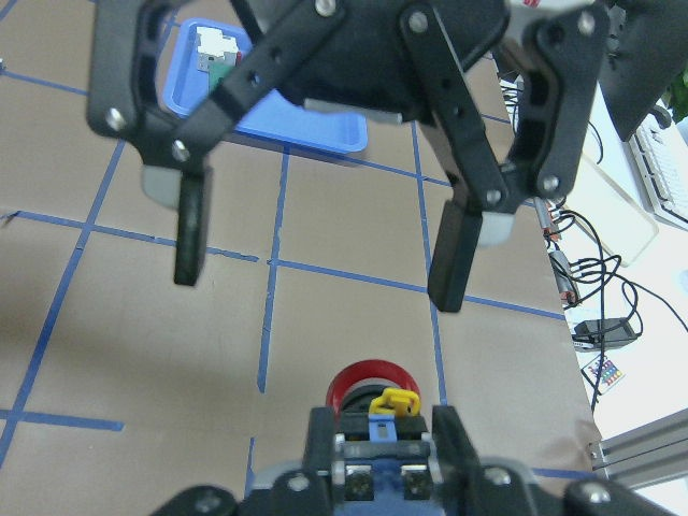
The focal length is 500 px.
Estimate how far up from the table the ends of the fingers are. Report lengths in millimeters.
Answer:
416 mm
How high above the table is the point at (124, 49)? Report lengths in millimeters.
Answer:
467 mm
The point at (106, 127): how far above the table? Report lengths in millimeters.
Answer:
446 mm
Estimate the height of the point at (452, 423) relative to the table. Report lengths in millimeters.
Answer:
444 mm
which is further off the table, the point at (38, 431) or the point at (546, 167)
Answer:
the point at (546, 167)
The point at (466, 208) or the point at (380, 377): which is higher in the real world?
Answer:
the point at (466, 208)
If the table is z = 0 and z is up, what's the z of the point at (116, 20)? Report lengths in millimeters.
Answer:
473 mm
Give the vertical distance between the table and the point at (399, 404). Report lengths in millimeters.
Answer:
423 mm
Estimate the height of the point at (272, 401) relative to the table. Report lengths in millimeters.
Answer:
0 mm
